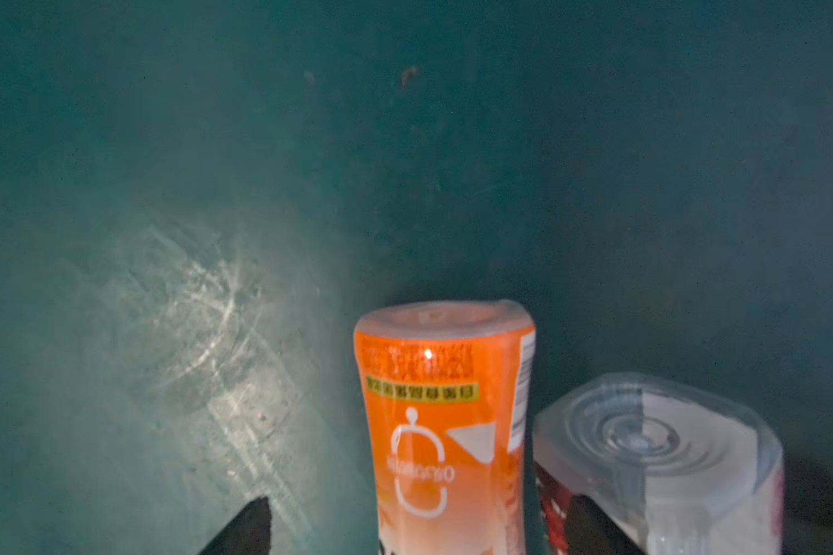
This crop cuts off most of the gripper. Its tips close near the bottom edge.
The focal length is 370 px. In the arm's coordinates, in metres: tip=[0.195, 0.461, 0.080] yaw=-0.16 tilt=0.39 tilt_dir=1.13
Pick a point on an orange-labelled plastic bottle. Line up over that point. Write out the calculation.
Orange-labelled plastic bottle: at (446, 459)
Going straight down, the gripper lands at: (402, 492)
Offset right in the image: about 0.011 m
Offset up in the image: about 0.011 m
Image right, in the arm's axes = (cos(yaw), sin(yaw)) = (cos(-0.16), sin(-0.16)) = (0.987, -0.159)
Image up, in the arm's axes = (-sin(yaw), cos(yaw)) = (0.159, 0.987)
Move = offset right * image right + offset up * image up = 0.011 * (0.987, -0.159) + 0.011 * (0.159, 0.987) = (0.013, 0.009) m
Goal = tip + move = (0.195, 0.461) + (0.013, 0.009) = (0.208, 0.470) m
Distance to move = sqrt(0.013^2 + 0.009^2) = 0.016 m
Lined up before the move (within 0.02 m)? 0.016 < 0.02, so yes
